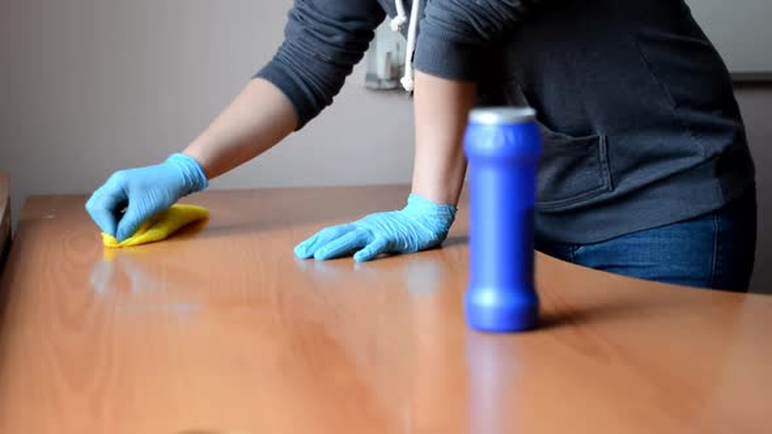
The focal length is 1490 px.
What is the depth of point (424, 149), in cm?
171.7
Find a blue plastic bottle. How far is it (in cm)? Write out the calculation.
Position in the image: (501, 220)
Endpoints: (501, 107), (501, 330)
Size in the image = 330 − 107 = 223 px
Actual size ≈ 20.6 cm
Distance from the camera = focal length × actual size / size in the image = 1490 × 20.6 / 223 = 137.6 cm
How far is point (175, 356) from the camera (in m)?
1.405
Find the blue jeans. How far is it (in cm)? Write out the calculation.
Position in the image: (678, 250)
Endpoints: (539, 250), (754, 242)
Size in the image = √((754 − 539)² + (250 − 242)²) = 215 px
Actual size ≈ 25.5 cm
Distance from the camera = focal length × actual size / size in the image = 1490 × 25.5 / 215 = 176.7 cm
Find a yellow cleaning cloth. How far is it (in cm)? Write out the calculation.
Position in the image: (160, 225)
Endpoints: (105, 246), (206, 208)
Size in the image = √((206 − 105)² + (246 − 208)²) = 108 px
Actual size ≈ 13.8 cm
Distance from the camera = focal length × actual size / size in the image = 1490 × 13.8 / 108 = 190.4 cm
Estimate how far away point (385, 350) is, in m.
1.400
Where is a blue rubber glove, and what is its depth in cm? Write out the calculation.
Position in the image: (384, 233)
Endpoints: (295, 252), (454, 217)
Size in the image = √((454 − 295)² + (252 − 217)²) = 163 px
Actual size ≈ 19.1 cm
Distance from the camera = focal length × actual size / size in the image = 1490 × 19.1 / 163 = 174.6 cm
